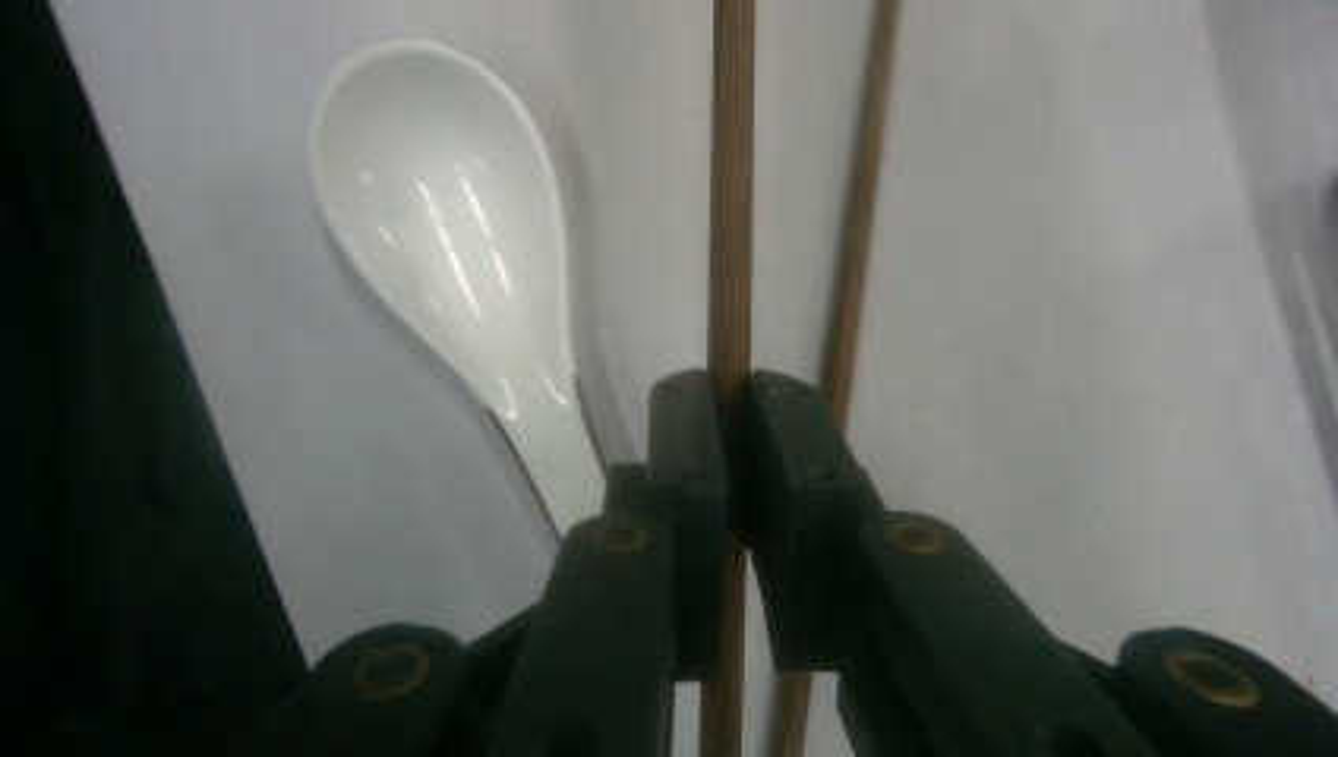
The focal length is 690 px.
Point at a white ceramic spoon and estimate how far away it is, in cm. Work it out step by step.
Location: (433, 181)
Edges: (360, 57), (593, 444)
Span in the image = √((593 − 360)² + (444 − 57)²) = 452 px
Physical span ≈ 8.1 cm
Distance from the camera = focal length × physical span / span in the image = 690 × 8.1 / 452 = 12.4 cm
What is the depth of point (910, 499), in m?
0.157
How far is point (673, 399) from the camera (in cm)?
9.1
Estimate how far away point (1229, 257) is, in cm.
16.5
